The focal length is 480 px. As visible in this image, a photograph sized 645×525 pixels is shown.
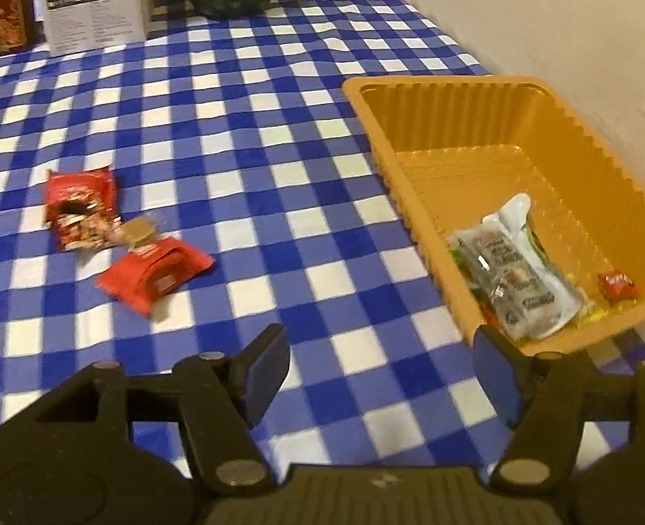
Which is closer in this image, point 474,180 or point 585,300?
point 585,300

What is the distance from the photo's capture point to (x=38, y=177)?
37.7 cm

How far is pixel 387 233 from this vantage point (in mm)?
364

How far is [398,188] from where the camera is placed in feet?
0.987

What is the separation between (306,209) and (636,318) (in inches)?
9.87

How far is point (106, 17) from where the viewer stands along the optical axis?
49.4 cm

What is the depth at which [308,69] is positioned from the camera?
51.0 centimetres

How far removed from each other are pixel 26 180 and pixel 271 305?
0.259 metres

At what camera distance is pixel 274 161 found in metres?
0.409

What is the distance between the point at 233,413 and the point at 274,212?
299mm

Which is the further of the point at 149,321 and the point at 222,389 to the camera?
the point at 149,321

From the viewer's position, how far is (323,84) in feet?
1.626

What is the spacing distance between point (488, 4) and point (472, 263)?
401 millimetres

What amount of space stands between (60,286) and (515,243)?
33.2 cm

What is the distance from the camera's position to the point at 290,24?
22.98 inches

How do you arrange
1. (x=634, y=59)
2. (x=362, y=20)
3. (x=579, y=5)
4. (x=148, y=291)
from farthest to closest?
1. (x=362, y=20)
2. (x=579, y=5)
3. (x=634, y=59)
4. (x=148, y=291)

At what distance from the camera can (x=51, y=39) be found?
49.3cm

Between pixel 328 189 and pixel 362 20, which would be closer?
pixel 328 189

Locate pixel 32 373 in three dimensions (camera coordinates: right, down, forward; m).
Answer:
(-0.188, 0.075, 0.267)

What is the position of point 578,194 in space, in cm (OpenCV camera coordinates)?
(22.7, -5.8, 38.5)

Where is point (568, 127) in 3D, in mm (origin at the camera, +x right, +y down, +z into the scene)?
(225, -122, 390)

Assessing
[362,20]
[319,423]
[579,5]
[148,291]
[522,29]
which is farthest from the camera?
[362,20]

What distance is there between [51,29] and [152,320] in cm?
43.2
